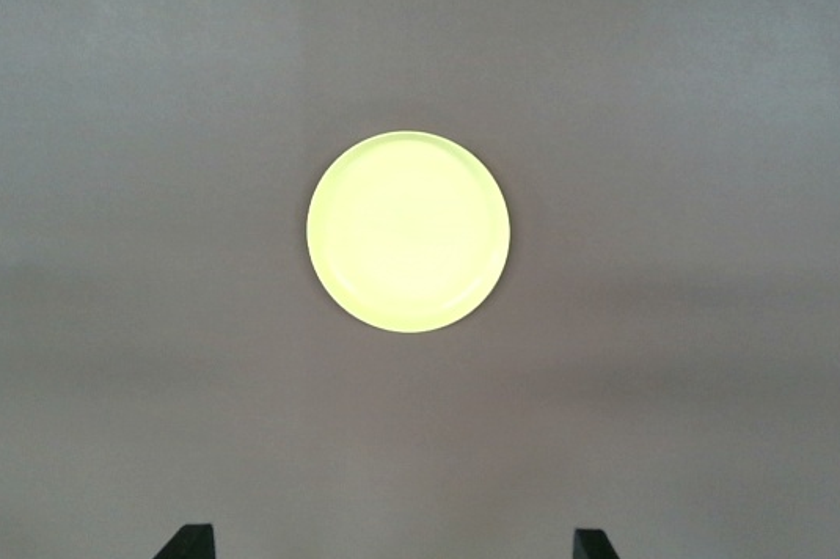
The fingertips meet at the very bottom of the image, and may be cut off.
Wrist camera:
**Question:** Give me the fingertip distance to the yellow plate at x=407, y=214.
**Answer:** 42.8 centimeters

